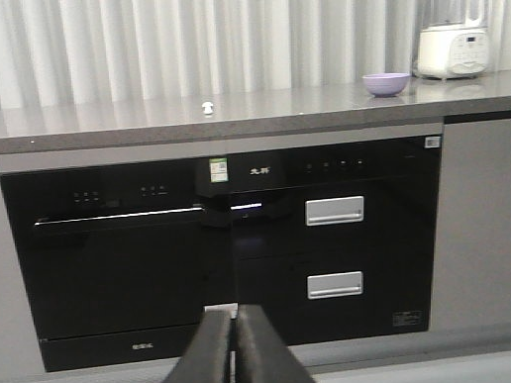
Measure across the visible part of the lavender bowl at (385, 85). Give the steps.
Real span ≈ 11.4 cm
Edges: (364, 85), (406, 85)
Span in pixels = 406 − 364 = 42 px
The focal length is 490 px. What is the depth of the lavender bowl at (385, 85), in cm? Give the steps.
Distance from the camera = focal length × real span / span in pixels = 490 × 11.4 / 42 = 133.0 cm
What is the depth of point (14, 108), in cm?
180.3
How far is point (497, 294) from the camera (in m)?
1.529
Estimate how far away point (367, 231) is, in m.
1.411
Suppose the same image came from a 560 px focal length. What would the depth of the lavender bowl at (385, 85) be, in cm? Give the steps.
Distance from the camera = focal length × real span / span in pixels = 560 × 11.4 / 42 = 152.0 cm
